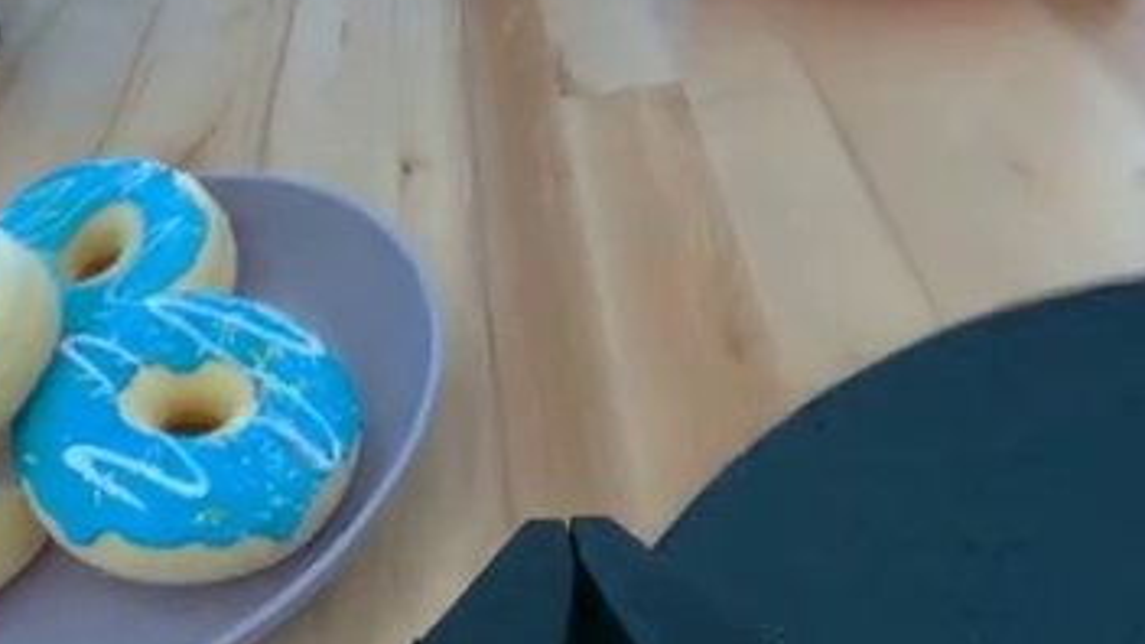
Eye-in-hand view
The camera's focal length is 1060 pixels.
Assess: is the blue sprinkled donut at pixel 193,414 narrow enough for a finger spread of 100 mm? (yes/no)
yes
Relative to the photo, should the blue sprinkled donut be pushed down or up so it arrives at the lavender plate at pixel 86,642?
down
